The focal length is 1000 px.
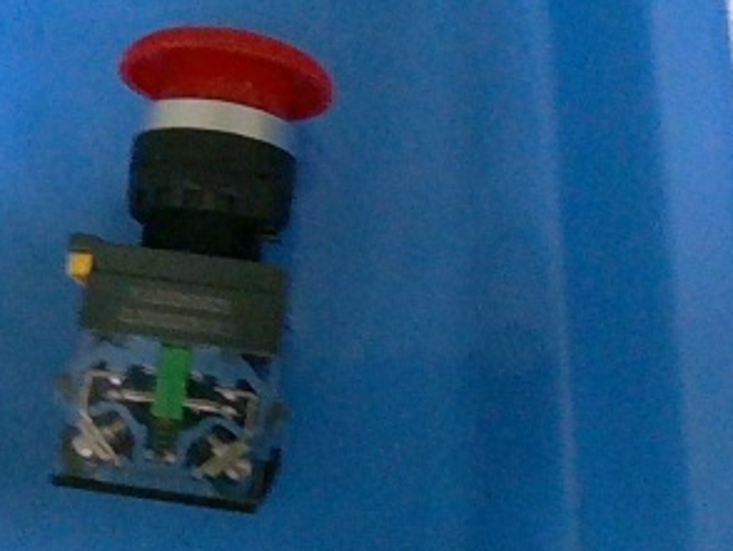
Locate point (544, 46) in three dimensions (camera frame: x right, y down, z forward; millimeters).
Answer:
(35, -46, 204)

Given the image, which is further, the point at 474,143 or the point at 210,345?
the point at 474,143

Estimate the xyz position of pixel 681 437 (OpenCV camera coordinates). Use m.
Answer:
(0.048, 0.025, 0.159)

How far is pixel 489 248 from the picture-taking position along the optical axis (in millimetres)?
193

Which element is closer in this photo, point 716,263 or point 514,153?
point 716,263

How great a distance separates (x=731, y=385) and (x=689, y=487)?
0.02 m

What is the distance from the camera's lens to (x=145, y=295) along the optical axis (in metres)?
0.15

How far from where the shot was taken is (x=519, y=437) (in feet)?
0.60

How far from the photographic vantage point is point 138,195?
162 millimetres

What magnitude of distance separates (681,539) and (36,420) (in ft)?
0.36

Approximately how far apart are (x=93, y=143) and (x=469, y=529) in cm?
10.1

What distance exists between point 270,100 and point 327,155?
32 millimetres

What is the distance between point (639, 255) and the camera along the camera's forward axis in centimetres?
17.3

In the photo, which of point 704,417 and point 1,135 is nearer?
point 704,417

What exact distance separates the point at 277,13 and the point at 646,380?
0.10m

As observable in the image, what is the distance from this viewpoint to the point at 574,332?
0.19 meters

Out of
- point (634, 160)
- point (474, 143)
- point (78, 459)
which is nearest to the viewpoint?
point (78, 459)

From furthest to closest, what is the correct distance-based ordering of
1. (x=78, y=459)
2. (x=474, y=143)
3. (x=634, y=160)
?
1. (x=474, y=143)
2. (x=634, y=160)
3. (x=78, y=459)

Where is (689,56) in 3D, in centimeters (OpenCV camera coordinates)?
(5.4, -3.7, 17.6)

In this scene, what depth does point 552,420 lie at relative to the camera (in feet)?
0.61

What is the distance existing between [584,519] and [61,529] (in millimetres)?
91

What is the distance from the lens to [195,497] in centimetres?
14.9

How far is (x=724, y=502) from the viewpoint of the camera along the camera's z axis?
15.5cm
